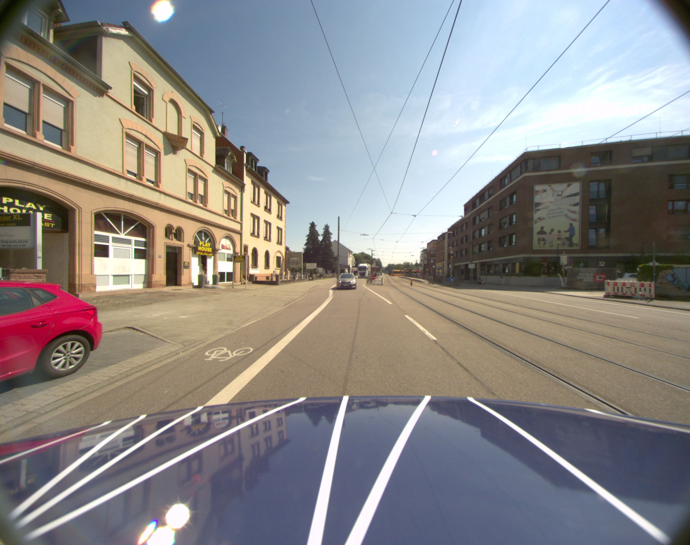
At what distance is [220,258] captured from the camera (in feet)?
64.4

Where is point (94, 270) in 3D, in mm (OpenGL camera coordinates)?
(-11126, 222, -10706)

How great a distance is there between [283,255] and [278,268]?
7.92ft

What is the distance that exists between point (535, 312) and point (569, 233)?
28.8m

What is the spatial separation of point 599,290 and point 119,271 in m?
35.3

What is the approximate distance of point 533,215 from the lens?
31.2 m

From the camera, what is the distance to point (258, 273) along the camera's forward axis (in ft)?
84.9

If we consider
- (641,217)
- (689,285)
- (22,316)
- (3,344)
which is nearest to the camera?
(3,344)

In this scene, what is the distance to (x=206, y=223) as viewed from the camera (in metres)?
17.5

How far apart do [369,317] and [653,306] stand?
15832mm

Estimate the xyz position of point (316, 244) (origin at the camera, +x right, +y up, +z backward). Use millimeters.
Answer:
(-8952, 9193, -72326)

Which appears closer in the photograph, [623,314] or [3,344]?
[3,344]

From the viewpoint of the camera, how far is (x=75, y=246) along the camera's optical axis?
9.76 m

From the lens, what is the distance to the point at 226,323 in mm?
7761

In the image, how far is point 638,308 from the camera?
39.7 ft

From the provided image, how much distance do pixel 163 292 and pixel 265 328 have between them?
404 inches

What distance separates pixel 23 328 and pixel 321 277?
131 ft

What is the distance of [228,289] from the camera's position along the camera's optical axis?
696 inches

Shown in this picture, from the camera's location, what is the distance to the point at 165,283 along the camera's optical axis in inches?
569

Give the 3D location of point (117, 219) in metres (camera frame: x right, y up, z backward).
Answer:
(-11.08, 2.69, -11.74)

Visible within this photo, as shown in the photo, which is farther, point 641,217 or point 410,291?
point 641,217

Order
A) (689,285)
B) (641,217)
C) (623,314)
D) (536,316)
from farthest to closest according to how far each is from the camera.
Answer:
(641,217)
(689,285)
(623,314)
(536,316)

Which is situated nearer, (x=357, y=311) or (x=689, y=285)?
(x=357, y=311)
